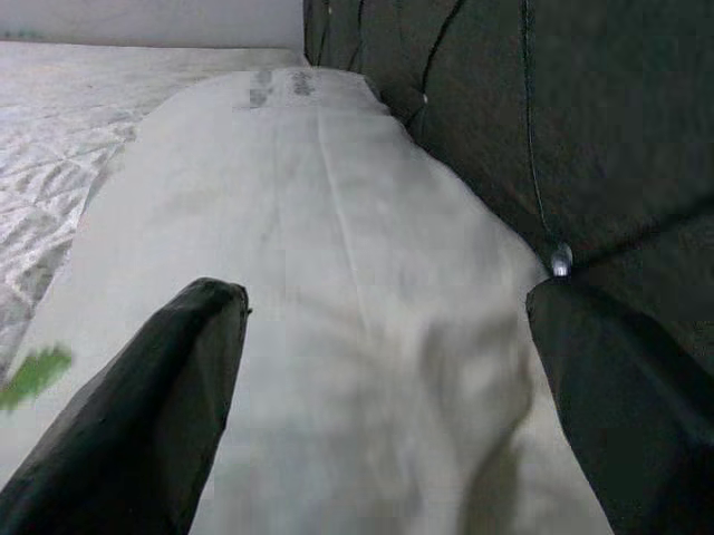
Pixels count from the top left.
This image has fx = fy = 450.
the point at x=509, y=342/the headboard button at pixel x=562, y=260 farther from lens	headboard button at pixel x=562, y=260
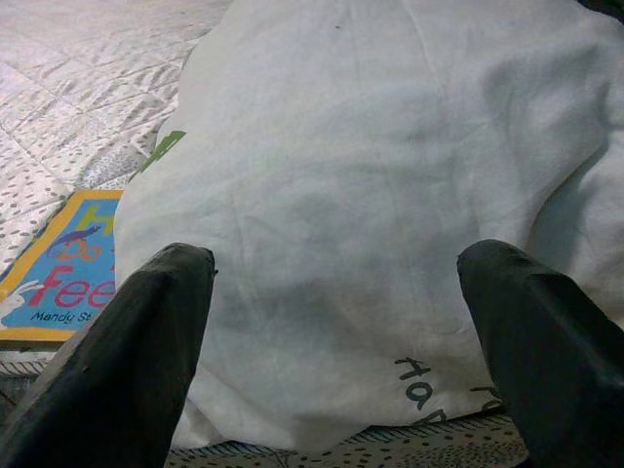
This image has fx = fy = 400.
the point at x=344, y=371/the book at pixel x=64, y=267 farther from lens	book at pixel x=64, y=267
